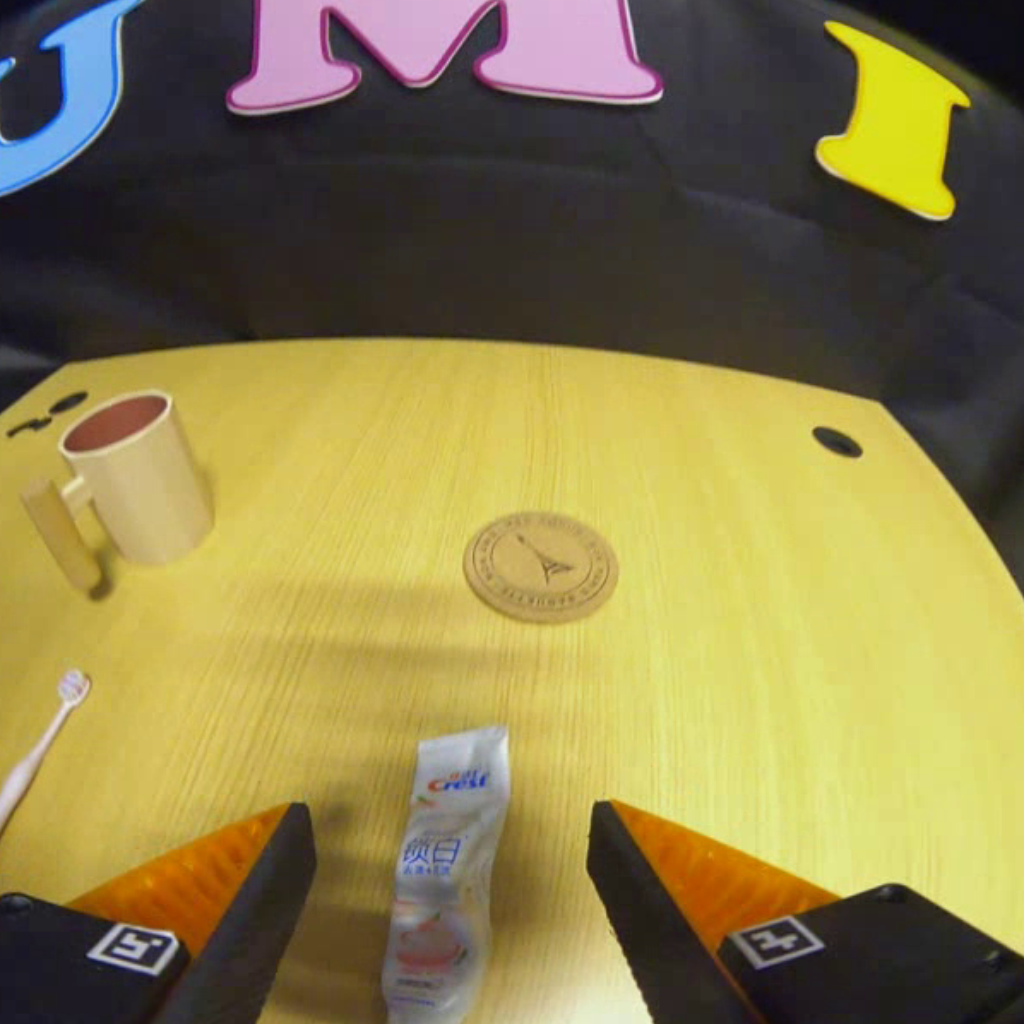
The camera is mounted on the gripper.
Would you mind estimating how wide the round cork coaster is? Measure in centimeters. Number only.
9.7

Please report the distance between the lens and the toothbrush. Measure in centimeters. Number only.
21.9

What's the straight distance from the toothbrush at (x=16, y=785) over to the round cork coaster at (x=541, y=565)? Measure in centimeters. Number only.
35.5

